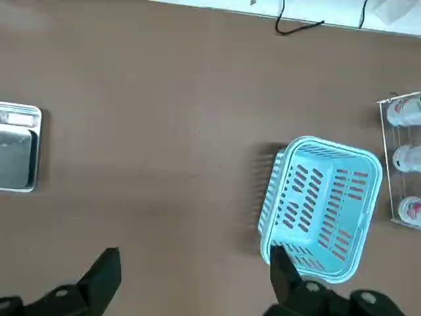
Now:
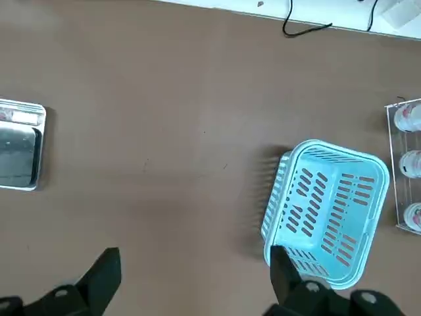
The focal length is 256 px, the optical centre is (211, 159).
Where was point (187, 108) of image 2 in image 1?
[182, 108]
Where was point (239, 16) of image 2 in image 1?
[232, 15]
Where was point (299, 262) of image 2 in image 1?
[296, 257]
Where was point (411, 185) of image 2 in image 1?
[405, 179]
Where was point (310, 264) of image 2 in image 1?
[307, 260]
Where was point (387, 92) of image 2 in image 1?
[380, 88]
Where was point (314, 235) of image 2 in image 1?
[310, 230]
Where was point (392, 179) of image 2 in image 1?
[386, 173]
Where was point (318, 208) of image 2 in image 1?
[314, 204]
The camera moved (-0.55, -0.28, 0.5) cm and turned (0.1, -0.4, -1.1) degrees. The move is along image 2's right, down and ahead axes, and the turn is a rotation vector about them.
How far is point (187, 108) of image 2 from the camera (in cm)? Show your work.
In image 1: (182, 108)
Lens distortion: small
With the camera's turn undone = (182, 108) rotated by (-0.1, 0.4, 1.1) degrees = (185, 108)
Disparity in x = 185 - 187 = -2 px, too small to triangulate
Depth ≈ 62.9 cm
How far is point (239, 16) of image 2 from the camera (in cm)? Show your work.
In image 1: (232, 15)
Lens distortion: small
With the camera's turn undone = (232, 15) rotated by (-0.1, 0.4, 1.1) degrees = (237, 16)
Disparity in x = 237 - 239 = -2 px, too small to triangulate
Depth ≈ 62.6 cm
